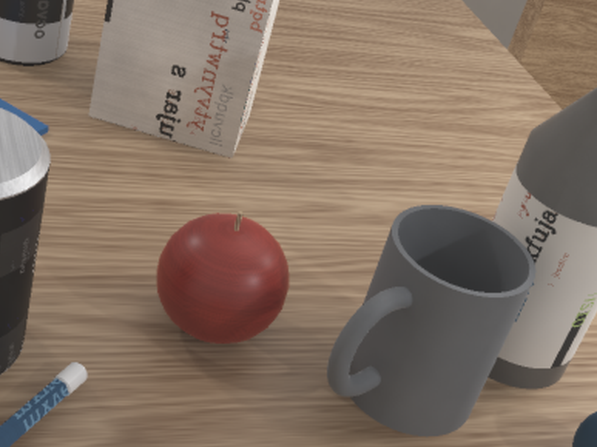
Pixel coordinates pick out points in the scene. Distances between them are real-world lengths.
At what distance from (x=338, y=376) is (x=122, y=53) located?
27.7 centimetres

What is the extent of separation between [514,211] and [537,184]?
2.2cm

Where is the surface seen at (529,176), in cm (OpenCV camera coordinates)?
(11.1, -2.3, 52.1)

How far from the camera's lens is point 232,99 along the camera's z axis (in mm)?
660

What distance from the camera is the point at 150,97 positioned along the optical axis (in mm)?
667

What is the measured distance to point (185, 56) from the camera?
649 mm

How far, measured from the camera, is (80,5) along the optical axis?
0.811m

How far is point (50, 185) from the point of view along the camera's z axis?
0.610 meters

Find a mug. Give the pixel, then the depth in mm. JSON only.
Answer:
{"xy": [432, 319], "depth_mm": 481}

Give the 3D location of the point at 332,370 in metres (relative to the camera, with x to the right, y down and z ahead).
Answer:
(0.015, 0.065, 0.477)

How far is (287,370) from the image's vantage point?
0.533 meters

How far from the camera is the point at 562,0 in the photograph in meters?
1.906

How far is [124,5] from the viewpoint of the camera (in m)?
0.636
